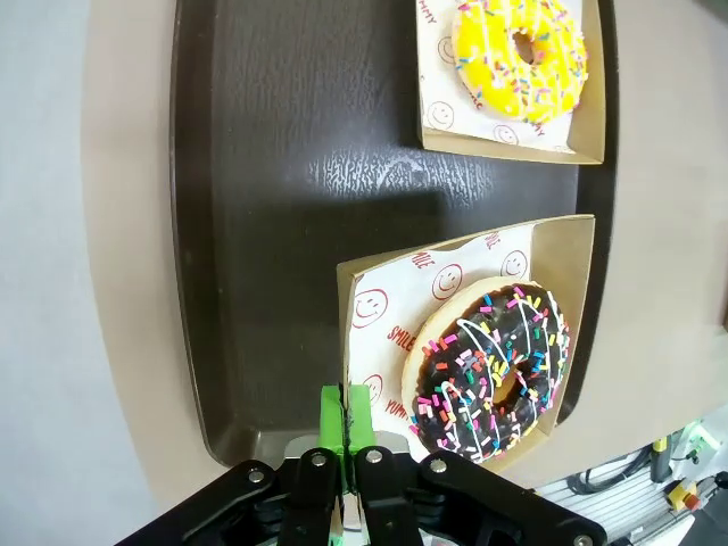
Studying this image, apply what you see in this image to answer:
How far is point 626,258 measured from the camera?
30.6 centimetres

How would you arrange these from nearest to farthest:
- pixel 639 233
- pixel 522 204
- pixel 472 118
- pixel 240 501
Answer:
1. pixel 240 501
2. pixel 472 118
3. pixel 522 204
4. pixel 639 233

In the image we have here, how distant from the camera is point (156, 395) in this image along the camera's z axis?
0.263 m

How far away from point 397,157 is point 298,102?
0.068 m

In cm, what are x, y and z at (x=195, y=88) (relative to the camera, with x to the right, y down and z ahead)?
(-9.3, -11.0, 20.6)

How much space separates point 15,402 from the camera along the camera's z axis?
0.243m

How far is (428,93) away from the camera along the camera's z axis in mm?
230

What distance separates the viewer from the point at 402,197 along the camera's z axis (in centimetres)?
25.1

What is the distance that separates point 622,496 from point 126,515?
892mm

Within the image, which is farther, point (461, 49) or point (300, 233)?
point (300, 233)

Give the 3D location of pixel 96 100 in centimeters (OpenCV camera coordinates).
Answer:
(-16.1, -11.1, 20.1)

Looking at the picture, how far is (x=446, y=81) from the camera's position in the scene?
0.230 meters

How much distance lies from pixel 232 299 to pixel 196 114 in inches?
4.55

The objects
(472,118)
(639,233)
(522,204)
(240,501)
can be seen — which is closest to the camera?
(240,501)

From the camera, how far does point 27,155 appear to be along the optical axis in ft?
0.654

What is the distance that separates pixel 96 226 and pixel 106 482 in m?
0.219

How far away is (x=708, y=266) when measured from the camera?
0.336 metres

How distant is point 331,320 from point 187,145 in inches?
5.54

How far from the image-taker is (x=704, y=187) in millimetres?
307

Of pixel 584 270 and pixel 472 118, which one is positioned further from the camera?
pixel 472 118

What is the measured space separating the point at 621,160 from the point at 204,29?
0.320 meters

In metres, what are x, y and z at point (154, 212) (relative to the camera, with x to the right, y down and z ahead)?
(-0.124, -0.042, 0.229)
